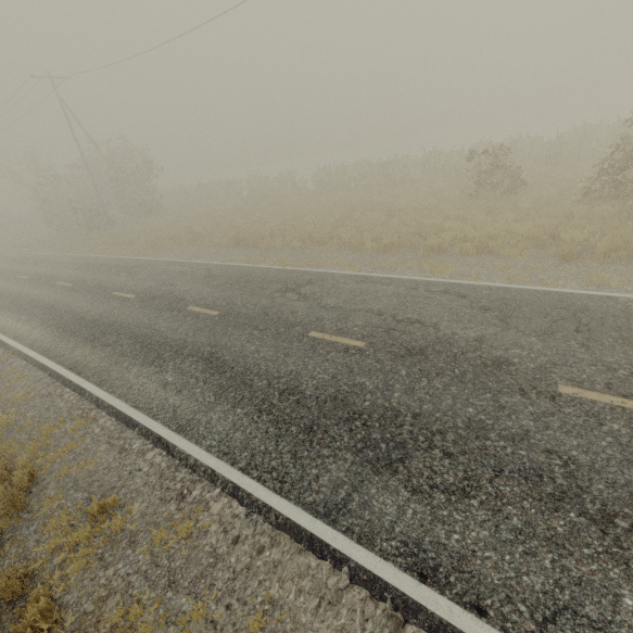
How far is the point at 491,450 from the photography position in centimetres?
487

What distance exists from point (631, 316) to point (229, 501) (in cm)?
803

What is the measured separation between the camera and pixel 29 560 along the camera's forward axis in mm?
5088

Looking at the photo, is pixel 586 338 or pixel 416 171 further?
pixel 416 171

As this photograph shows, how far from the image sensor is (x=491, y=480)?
178 inches

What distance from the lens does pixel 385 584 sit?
387 centimetres

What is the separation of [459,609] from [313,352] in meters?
4.95

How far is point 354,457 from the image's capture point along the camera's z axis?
206 inches

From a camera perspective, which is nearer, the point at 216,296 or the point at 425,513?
the point at 425,513

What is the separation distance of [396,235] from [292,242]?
4.58 meters

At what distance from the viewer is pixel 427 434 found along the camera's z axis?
5297 millimetres

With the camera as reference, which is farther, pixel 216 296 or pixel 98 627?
pixel 216 296

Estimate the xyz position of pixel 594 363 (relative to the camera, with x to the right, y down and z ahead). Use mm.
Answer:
(4630, 769, 5841)

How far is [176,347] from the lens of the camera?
361 inches

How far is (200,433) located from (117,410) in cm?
248

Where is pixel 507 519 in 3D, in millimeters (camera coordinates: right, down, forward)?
(2233, 2370, 4108)

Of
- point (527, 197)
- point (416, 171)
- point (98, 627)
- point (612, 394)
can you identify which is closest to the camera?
point (98, 627)

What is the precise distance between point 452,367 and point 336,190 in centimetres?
1874

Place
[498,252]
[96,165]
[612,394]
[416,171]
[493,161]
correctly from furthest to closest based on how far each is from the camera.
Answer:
[96,165], [416,171], [493,161], [498,252], [612,394]
